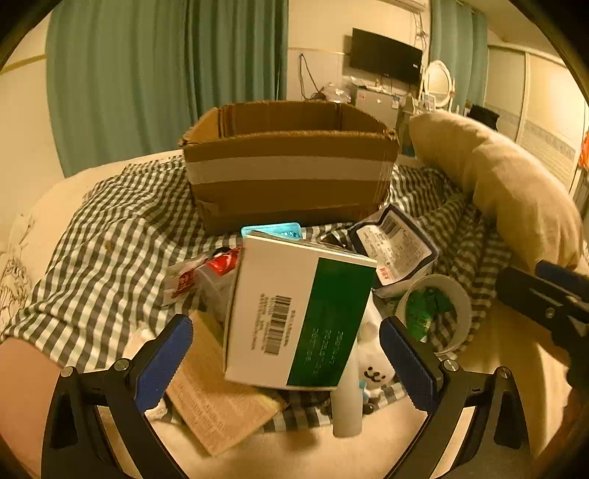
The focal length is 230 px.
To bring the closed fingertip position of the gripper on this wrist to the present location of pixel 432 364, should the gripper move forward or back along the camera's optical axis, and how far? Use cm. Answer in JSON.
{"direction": "back", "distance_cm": 6.4}

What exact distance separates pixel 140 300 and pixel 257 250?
0.621 ft

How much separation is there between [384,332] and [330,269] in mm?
43

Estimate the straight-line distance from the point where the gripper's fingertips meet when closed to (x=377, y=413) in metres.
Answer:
0.15

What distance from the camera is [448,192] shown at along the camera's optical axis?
0.40m

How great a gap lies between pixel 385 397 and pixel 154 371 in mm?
202

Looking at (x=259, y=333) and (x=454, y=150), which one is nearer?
(x=259, y=333)

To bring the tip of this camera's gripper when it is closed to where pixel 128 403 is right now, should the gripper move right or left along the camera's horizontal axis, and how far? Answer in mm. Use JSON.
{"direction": "left", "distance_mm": 49}

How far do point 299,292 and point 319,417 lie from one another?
0.14m

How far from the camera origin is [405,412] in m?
0.17

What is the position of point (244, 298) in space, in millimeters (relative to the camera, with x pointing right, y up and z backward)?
(-23, -22, -114)

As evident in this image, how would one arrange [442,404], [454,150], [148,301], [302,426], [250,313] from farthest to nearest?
[454,150] → [148,301] → [302,426] → [250,313] → [442,404]

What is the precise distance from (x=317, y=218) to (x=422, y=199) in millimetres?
248

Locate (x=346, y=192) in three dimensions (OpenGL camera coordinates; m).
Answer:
(0.079, 0.086, -0.303)

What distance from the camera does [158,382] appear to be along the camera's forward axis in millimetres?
69

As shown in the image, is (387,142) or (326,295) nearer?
(326,295)

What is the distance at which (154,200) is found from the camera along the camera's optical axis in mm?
380

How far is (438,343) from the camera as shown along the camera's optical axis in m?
0.20

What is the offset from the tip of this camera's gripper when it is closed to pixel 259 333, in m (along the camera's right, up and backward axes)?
(-0.016, -0.007, 0.014)

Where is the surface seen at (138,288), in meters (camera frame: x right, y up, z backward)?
(-0.173, -0.039, -0.221)

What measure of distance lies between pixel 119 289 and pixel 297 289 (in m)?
0.22

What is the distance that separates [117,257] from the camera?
0.750 ft

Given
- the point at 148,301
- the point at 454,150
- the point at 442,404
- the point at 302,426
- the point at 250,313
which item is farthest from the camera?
the point at 454,150

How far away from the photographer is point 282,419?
16.8 cm

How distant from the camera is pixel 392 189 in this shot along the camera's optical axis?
0.42 m

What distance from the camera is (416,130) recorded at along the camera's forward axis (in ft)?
1.56
